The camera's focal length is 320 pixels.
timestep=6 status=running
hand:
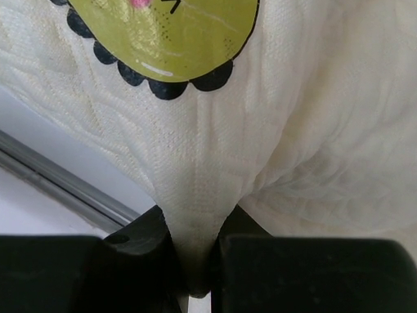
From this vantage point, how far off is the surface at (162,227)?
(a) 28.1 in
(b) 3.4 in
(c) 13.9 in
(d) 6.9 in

b

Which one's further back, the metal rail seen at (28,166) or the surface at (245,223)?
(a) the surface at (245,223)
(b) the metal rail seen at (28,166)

b

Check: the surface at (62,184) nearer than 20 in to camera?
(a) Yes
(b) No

a

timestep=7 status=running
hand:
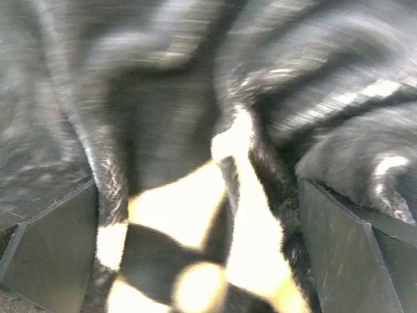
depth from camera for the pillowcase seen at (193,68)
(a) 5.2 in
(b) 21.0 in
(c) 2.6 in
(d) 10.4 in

a

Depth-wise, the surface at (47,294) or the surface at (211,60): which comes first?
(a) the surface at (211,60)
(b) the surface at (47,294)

b

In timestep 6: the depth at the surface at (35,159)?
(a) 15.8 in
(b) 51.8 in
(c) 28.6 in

a

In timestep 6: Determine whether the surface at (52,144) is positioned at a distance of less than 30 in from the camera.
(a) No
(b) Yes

b

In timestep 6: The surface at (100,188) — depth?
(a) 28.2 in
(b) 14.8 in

b

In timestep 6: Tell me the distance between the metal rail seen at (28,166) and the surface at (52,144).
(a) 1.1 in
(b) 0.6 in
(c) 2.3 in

c

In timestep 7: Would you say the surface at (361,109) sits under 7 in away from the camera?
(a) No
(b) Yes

b

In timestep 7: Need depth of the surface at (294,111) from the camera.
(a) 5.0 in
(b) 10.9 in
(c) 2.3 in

a

